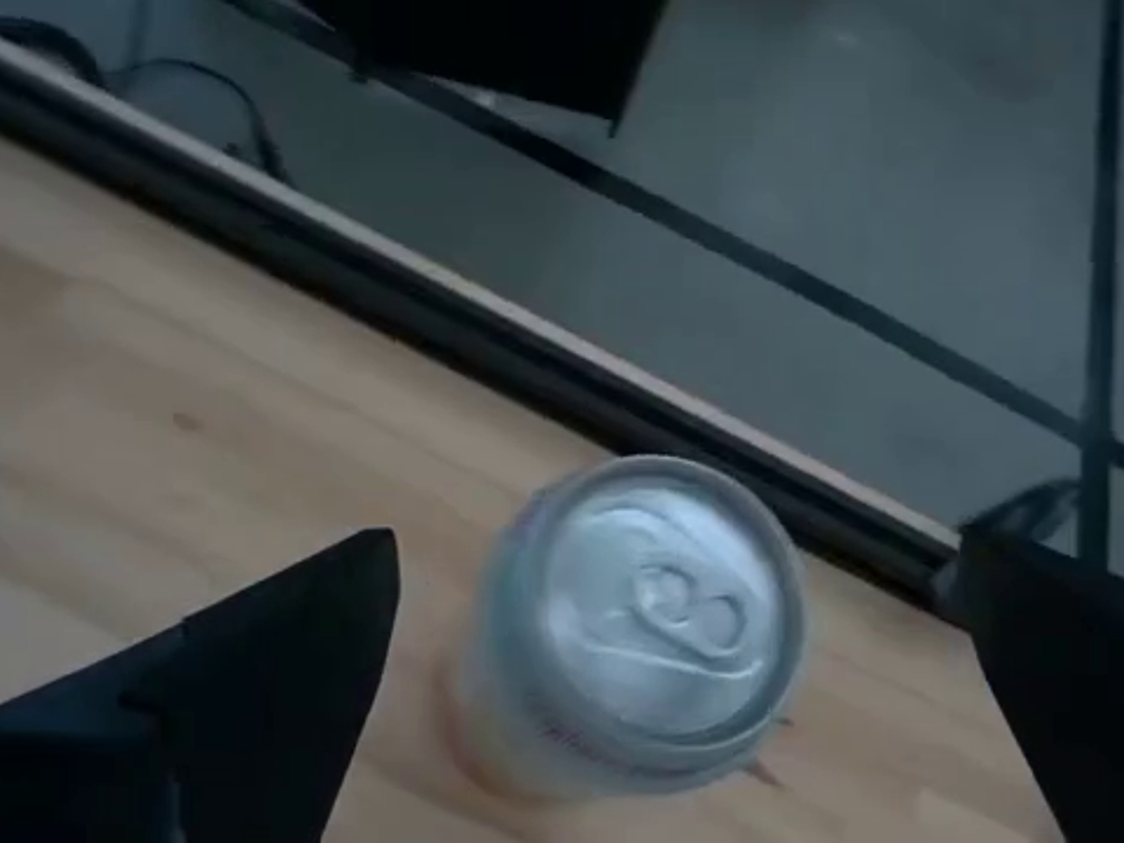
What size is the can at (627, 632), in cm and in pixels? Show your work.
Actual span ≈ 6.0 cm
Edge pixels: (627, 457), (627, 792)
Apparent span = 792 - 457 = 335 px
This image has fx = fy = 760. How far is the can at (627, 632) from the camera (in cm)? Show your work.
Distance from the camera = focal length * actual span / apparent span = 760 * 6.0 / 335 = 13.6 cm
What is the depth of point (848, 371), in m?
1.496
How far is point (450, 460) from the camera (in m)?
0.270
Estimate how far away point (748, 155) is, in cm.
173.3
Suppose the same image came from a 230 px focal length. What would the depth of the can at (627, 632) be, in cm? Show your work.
Distance from the camera = focal length * actual span / apparent span = 230 * 6.0 / 335 = 4.1 cm
